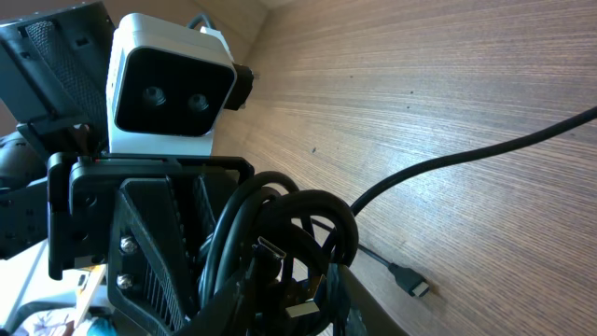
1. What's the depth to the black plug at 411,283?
The depth is 29.4 cm.
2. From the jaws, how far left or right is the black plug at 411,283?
I'd say 11.3 cm right.
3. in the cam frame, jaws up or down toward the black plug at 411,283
The answer is down.
